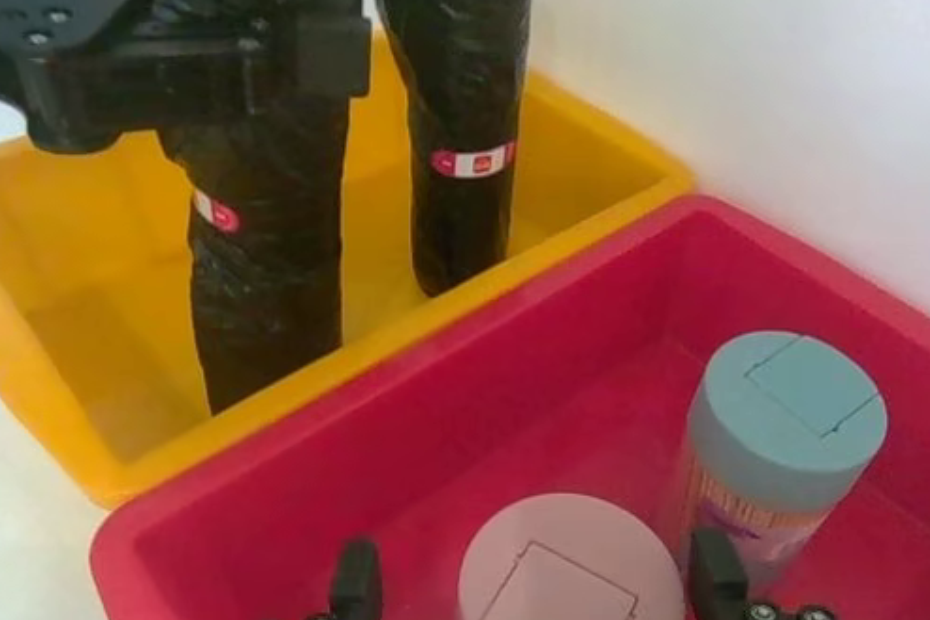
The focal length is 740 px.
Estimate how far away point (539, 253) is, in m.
0.25
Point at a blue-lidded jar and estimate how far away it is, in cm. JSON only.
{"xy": [784, 421], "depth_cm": 19.1}
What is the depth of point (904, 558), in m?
0.25
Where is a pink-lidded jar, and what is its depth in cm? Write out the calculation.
Position in the image: (569, 590)
Endpoints: (458, 600), (684, 600)
Apparent size = 684 − 458 = 226 px
Physical size ≈ 4.8 cm
Depth = focal length × physical size / apparent size = 740 × 4.8 / 226 = 15.7 cm
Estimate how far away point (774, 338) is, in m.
0.21
